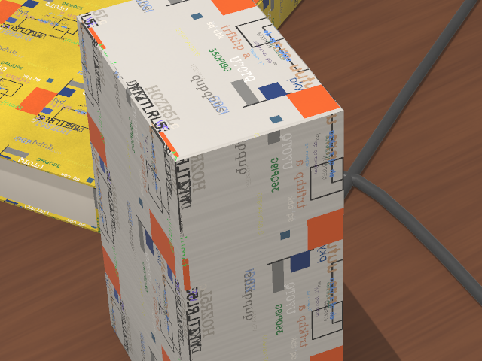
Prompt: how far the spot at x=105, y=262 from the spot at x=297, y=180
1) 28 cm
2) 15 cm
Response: 2

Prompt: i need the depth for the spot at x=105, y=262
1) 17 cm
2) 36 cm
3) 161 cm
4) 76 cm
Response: 4

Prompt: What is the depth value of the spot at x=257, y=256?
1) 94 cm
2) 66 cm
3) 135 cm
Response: 2

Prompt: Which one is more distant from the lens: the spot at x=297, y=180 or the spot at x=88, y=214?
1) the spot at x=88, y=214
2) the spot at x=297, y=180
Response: 1

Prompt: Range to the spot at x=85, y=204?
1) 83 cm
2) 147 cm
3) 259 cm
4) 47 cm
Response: 1

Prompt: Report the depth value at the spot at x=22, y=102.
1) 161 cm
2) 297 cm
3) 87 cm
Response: 3

